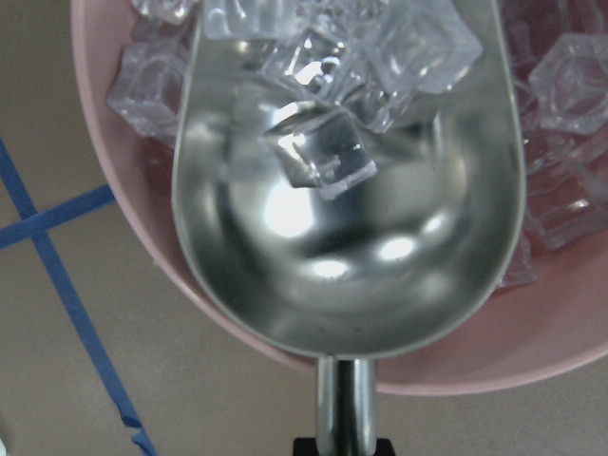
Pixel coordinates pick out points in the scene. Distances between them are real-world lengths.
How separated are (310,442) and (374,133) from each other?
9.6cm

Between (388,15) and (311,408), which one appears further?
(311,408)

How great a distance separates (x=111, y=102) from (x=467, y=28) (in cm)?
11.3

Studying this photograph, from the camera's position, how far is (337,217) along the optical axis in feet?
0.448

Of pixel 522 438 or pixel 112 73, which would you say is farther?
pixel 522 438

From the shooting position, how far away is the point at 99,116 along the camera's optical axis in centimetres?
14.1

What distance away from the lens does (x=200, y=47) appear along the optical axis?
0.440 feet

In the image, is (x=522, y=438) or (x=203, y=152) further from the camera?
(x=522, y=438)

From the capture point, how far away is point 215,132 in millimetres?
137

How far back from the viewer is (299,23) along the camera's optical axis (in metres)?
0.134

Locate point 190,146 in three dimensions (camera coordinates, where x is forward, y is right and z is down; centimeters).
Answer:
(13.4, -3.5, -2.4)

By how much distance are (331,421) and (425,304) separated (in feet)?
0.139

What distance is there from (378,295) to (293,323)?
0.027 meters

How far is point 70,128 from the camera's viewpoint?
222mm

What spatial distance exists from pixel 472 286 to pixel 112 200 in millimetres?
182

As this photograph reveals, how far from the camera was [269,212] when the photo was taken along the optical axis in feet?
0.452

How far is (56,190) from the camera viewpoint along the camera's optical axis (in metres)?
0.228

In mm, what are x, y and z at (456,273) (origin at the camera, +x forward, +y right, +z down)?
(127, 44, 13)

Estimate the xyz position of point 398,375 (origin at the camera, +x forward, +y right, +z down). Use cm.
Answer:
(14.8, 3.1, 5.0)

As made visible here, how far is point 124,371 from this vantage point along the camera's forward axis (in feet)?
0.801

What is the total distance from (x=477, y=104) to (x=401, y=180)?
32 mm
